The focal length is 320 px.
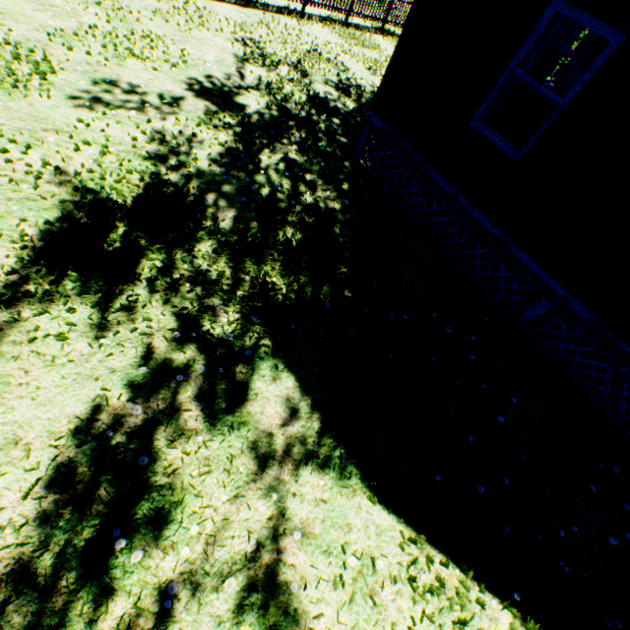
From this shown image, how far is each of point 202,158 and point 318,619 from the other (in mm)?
6396

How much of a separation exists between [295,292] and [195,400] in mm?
2001

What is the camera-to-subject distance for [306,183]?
6.27 m

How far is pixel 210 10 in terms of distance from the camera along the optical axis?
388 inches

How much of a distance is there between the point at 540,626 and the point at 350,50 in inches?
621

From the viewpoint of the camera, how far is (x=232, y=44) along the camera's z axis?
8.89m

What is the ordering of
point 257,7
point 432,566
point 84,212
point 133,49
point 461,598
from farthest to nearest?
point 257,7 > point 133,49 > point 84,212 > point 432,566 > point 461,598

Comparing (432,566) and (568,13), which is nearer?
(432,566)

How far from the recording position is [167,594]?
2.51 metres

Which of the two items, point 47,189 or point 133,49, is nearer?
point 47,189

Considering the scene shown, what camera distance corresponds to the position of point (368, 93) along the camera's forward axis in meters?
10.0

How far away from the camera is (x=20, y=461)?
8.64 ft

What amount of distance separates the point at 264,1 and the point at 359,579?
17.3 m

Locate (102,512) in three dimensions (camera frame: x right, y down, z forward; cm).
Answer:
(-179, 166, 265)

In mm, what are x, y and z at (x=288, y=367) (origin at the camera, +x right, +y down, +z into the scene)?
(-326, 657, 3932)

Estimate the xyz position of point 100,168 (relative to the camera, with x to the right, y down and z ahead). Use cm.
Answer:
(-325, -222, 478)

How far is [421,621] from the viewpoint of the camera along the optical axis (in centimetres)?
249

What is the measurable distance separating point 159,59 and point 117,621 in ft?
31.2

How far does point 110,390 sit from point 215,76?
7.84m

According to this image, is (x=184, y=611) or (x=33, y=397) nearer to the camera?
(x=184, y=611)

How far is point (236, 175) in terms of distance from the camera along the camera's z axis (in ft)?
18.8

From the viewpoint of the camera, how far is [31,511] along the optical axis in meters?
2.53

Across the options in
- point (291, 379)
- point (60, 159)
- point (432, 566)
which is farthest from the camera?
point (60, 159)
